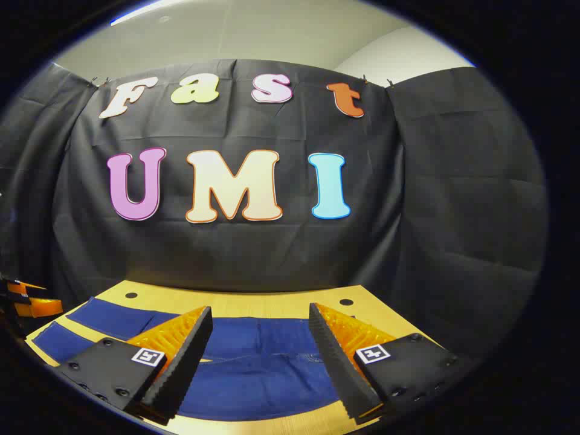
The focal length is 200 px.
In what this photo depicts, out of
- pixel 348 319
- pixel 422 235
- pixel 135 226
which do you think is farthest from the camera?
pixel 422 235

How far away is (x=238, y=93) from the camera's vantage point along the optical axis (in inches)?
27.00

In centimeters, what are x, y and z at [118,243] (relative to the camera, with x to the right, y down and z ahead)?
(-63.7, 10.8, 50.9)

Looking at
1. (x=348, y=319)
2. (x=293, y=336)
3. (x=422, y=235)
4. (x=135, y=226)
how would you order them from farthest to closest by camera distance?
(x=422, y=235) → (x=135, y=226) → (x=293, y=336) → (x=348, y=319)

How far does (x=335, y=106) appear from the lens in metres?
0.803

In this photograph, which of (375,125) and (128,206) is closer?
(128,206)

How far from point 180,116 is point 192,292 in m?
0.808

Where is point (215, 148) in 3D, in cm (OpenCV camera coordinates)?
(-26.2, -29.1, 62.8)

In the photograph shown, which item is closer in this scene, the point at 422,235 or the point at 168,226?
the point at 168,226

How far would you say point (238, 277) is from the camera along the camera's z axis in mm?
667

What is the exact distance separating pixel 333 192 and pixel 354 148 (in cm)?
28.1

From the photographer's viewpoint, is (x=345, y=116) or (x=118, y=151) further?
(x=345, y=116)

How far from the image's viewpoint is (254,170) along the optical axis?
65.2cm

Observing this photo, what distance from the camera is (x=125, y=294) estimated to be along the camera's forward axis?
0.459 m

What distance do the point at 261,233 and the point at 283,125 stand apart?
50.5cm

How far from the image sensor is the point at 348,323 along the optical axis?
0.348ft

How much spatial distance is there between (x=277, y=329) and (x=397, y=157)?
0.987 m

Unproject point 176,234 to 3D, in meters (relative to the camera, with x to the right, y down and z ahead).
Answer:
(-0.389, 0.067, 0.580)

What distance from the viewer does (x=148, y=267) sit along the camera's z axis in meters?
0.557

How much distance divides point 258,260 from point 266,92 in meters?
0.844

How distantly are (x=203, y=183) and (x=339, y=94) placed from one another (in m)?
0.871

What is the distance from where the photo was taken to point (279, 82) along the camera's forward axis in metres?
0.739

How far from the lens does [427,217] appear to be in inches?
28.98
